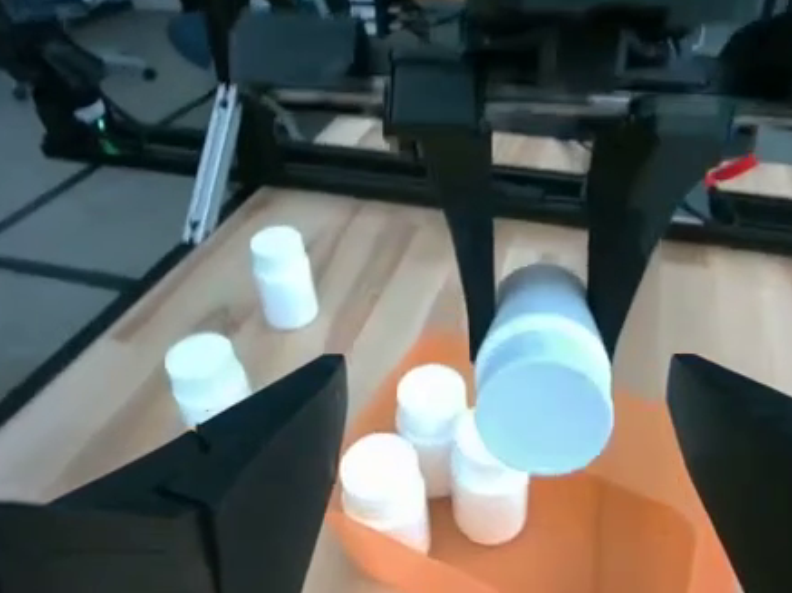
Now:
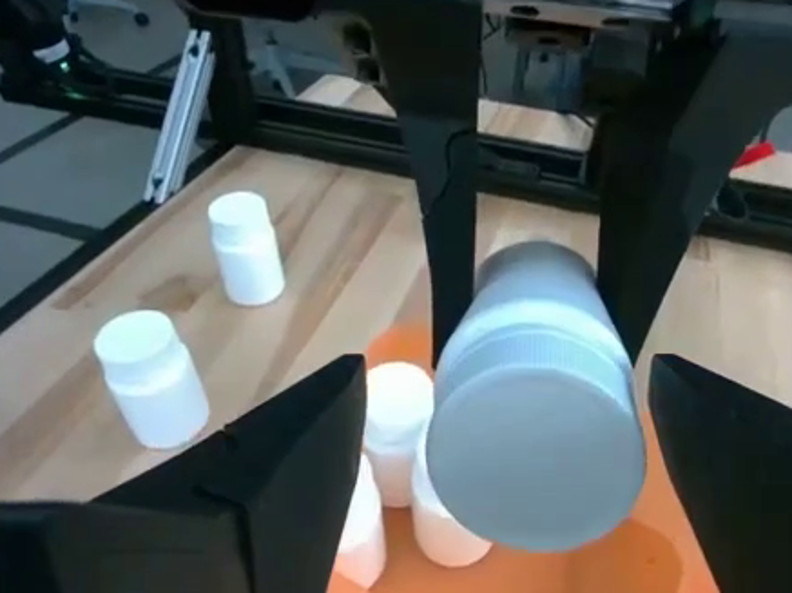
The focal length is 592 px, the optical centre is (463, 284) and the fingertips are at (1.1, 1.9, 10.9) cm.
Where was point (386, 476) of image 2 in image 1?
[430, 465]
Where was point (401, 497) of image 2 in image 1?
[442, 485]
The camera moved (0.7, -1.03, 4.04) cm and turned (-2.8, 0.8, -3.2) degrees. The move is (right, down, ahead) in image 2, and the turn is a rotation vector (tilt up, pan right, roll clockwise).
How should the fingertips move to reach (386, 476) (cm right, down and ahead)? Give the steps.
Match in image 1: (430, 465)
Lens distortion: small
Without the rotation = (430, 465) rotated by (2.8, -0.8, 3.2) degrees = (413, 432)
Disparity in y = 432 - 476 = -44 px
Pixels from centre = 432 - 284 = 148 px
Depth = (focal length * move down - pixels from centre * move ahead) / disparity = (592 * (-1.03) - 148 * 4.04) / (-44) = (-609.76 - 597.92) / (-44) = -1207.68 / (-44) = 27.4 cm
Right of the camera = (x - centre x) * depth / focal length = (386 - 463) * 27.4 / 592 = -3.6 cm
Down from the camera = (y - centre y) * depth / focal length = (476 - 284) * 27.4 / 592 = 8.9 cm
Offset = (right, down, depth) - fingertips = (-3.6, 8.9, 27.4) - (1.1, 1.9, 10.9) = (-4.7, 7.0, 16.5) cm
Would the fingertips close on that exact spot? no
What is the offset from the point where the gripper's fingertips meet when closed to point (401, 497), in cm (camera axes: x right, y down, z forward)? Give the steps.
Match in image 1: (442, 485)
Lens distortion: small
Without the rotation = (442, 485) rotated by (2.8, -0.8, 3.2) degrees = (424, 452)
Disparity in y = 452 - 497 = -45 px
Pixels from centre = 452 - 284 = 168 px
Depth = (focal length * move down - pixels from centre * move ahead) / disparity = (592 * (-1.03) - 168 * 4.04) / (-45) = (-609.76 - 678.72) / (-45) = -1288.48 / (-45) = 28.6 cm
Right of the camera = (x - centre x) * depth / focal length = (401 - 463) * 28.6 / 592 = -3.0 cm
Down from the camera = (y - centre y) * depth / focal length = (497 - 284) * 28.6 / 592 = 10.3 cm
Offset = (right, down, depth) - fingertips = (-3.0, 10.3, 28.6) - (1.1, 1.9, 10.9) = (-4.1, 8.4, 17.7) cm
Would the fingertips close on that exact spot? no
